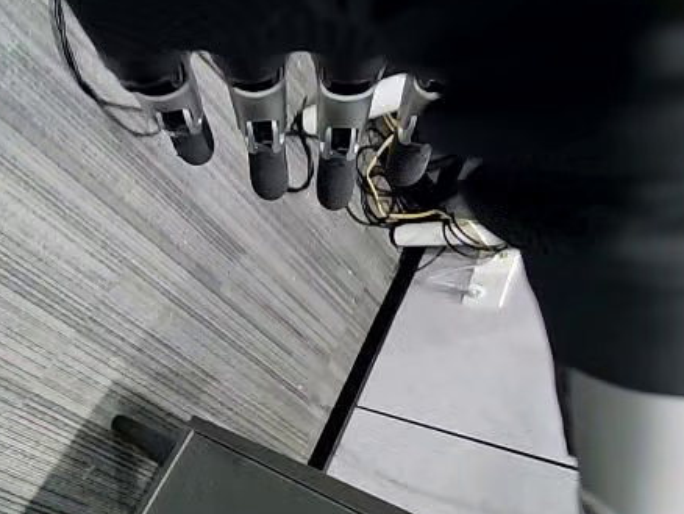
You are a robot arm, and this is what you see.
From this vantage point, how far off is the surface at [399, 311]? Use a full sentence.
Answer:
The surface at [399, 311] is at a depth of 1.048 meters.
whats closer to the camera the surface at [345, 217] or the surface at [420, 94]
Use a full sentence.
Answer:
Between the surface at [345, 217] and the surface at [420, 94], the lens is nearest to the surface at [420, 94].
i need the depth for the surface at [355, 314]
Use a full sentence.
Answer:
The camera sees the surface at [355, 314] at a depth of 1.108 meters.
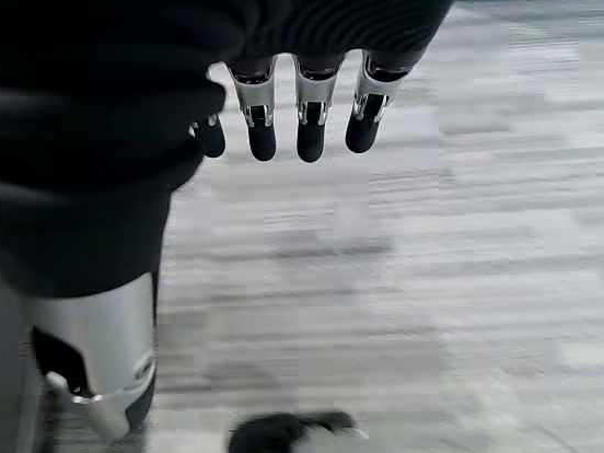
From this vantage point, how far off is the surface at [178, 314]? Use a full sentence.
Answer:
The surface at [178, 314] is at a depth of 0.568 meters.
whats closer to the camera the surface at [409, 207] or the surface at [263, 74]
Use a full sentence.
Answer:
Between the surface at [409, 207] and the surface at [263, 74], the lens is nearest to the surface at [263, 74].
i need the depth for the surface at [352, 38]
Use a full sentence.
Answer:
The camera sees the surface at [352, 38] at a depth of 0.086 meters.
